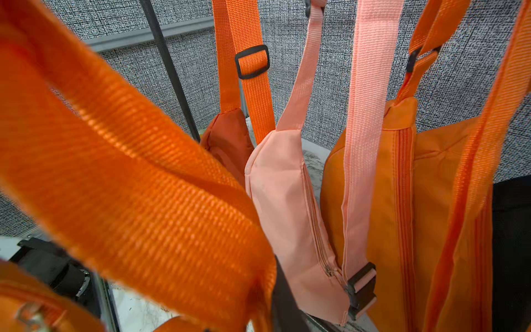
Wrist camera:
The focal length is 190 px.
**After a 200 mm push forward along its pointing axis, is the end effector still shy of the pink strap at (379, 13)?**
no

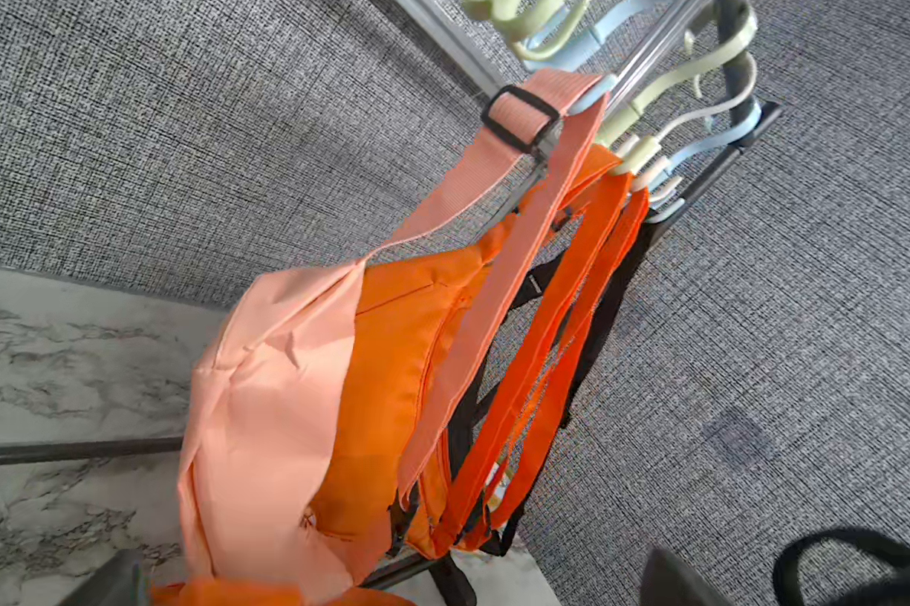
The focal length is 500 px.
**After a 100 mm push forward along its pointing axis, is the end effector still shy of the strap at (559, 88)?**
yes

